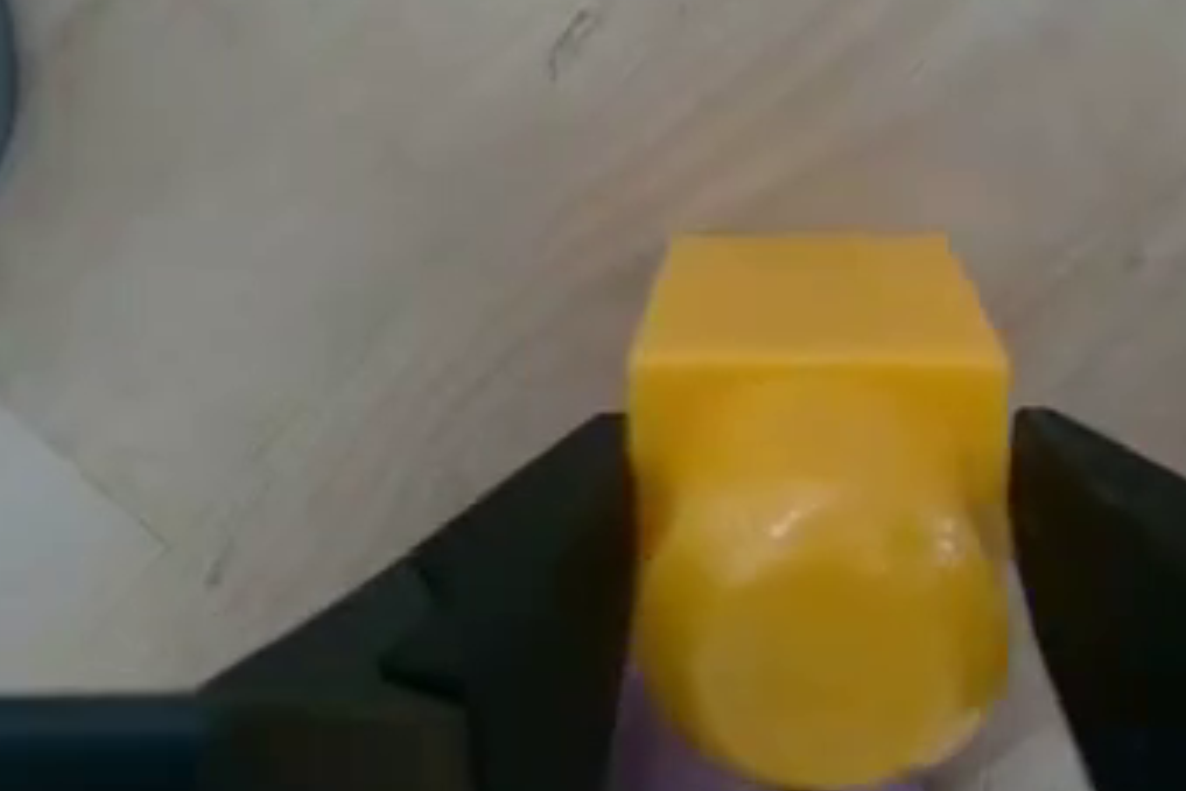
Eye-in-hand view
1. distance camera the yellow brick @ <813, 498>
0.080 m
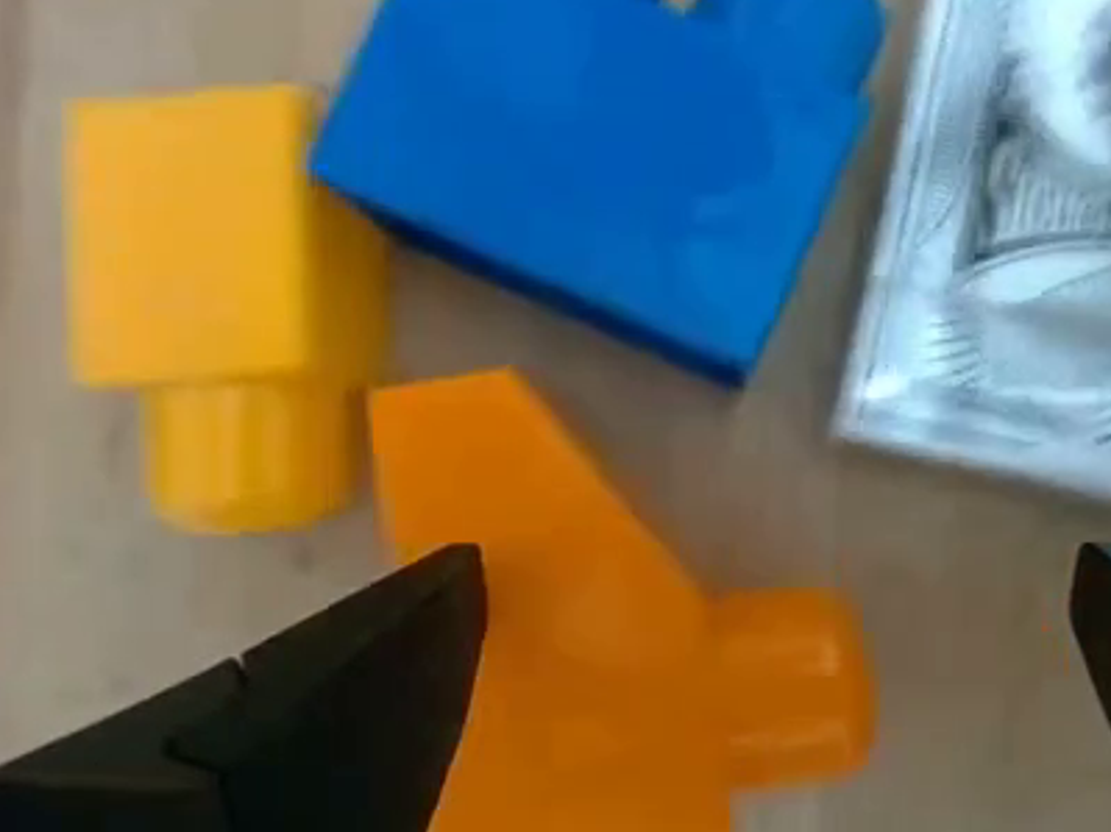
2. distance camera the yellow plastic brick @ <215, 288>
0.116 m
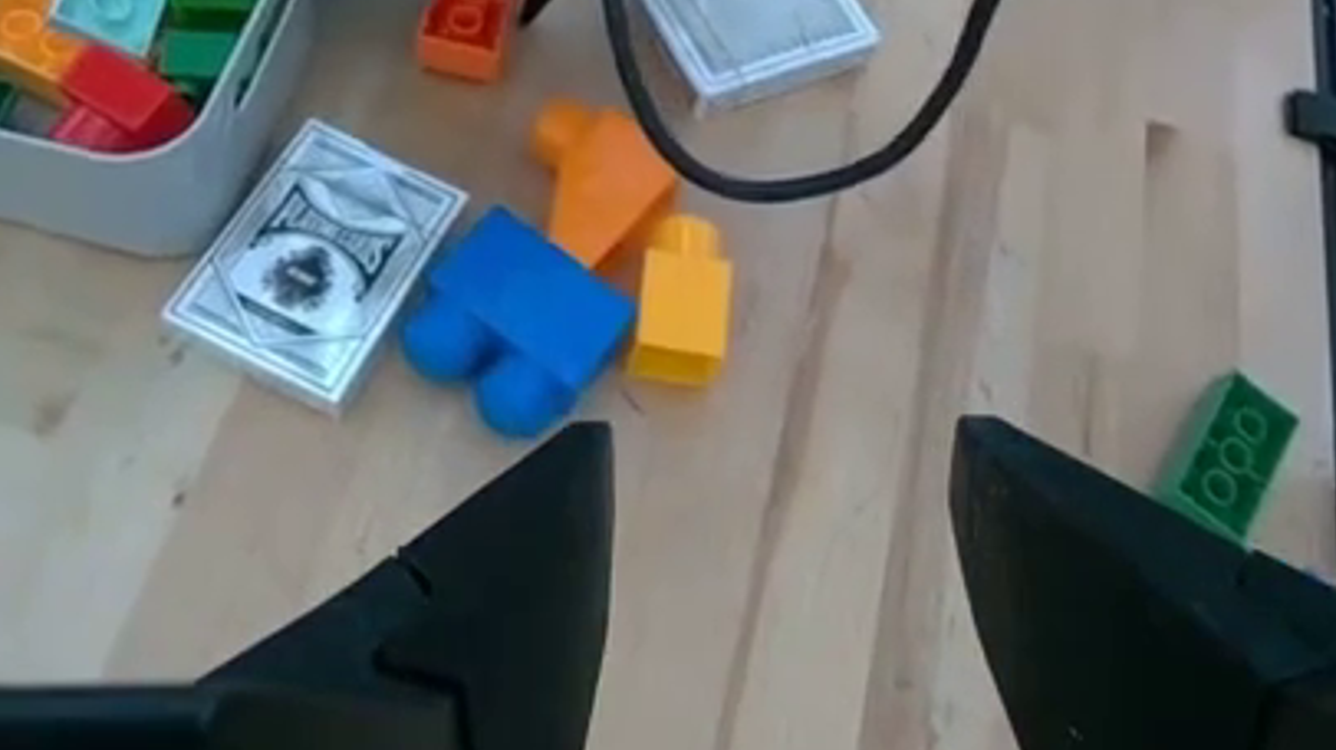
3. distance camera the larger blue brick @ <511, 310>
0.359 m
